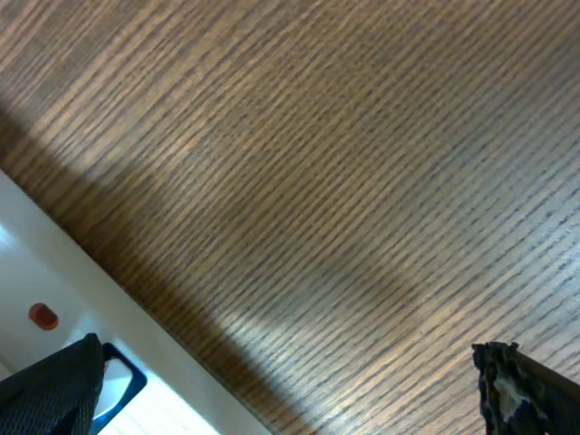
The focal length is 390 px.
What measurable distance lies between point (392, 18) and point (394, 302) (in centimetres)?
7.8

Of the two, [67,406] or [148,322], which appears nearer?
[67,406]

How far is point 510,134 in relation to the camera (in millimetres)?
104

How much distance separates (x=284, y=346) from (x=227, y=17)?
95 mm

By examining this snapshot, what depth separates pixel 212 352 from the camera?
0.121 meters

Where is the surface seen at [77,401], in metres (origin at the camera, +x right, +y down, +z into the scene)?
(-0.046, 0.040, 0.084)

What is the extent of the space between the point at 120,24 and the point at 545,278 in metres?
0.138

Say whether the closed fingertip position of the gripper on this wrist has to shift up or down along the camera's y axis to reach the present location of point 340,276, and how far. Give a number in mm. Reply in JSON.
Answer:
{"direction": "up", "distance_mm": 17}

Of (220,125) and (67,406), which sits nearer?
(67,406)

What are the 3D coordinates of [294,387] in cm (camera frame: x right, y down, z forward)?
(0.1, 5.3, 12.1)

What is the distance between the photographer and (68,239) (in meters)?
0.115

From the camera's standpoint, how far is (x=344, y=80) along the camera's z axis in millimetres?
105

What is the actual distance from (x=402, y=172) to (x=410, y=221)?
14mm

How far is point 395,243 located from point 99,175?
0.288 ft

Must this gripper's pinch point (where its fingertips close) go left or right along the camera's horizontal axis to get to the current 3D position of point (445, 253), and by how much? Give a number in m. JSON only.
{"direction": "right", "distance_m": 0.044}

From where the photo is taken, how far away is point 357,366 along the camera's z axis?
11.9 cm

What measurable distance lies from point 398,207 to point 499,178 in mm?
28

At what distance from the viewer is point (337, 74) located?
10.5 centimetres

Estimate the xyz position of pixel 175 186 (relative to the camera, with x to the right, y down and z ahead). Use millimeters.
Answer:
(-33, -9, 113)

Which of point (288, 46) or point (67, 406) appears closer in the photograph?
point (67, 406)

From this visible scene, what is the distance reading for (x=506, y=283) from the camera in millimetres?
111

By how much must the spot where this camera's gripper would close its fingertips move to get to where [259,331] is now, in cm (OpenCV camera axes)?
(-1.0, 0.0, 2.4)

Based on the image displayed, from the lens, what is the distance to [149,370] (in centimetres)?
10.4

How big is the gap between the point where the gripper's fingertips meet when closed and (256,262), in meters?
0.031

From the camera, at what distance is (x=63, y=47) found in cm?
10.9
